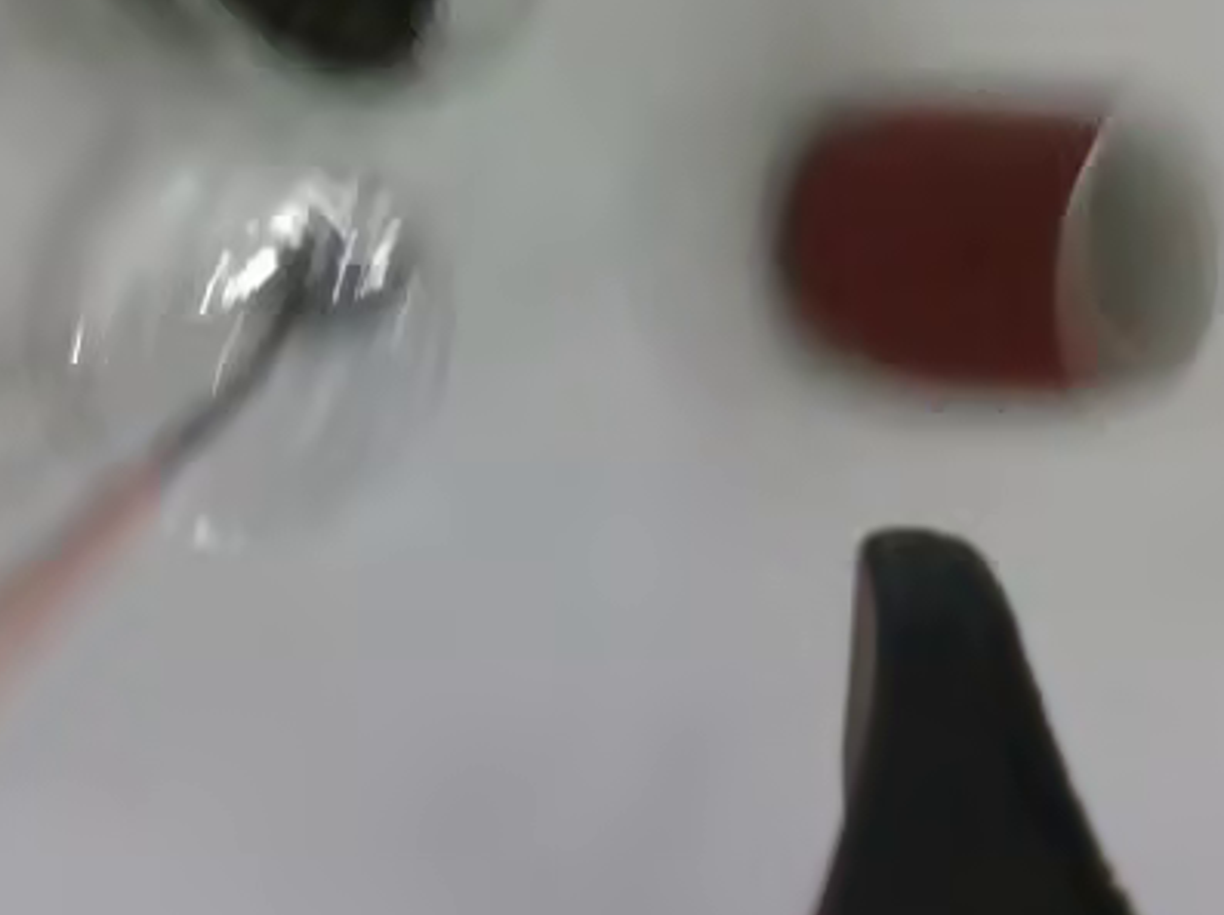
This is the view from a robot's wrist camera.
depth reading for the red cup seen at (1018, 248) = 448 mm
longest extent of the red cup seen at (1018, 248) = 114 mm
line length the spoon seen at (319, 275) to the red cup seen at (1018, 248) = 168 mm
estimated depth of the spoon seen at (319, 275) = 393 mm
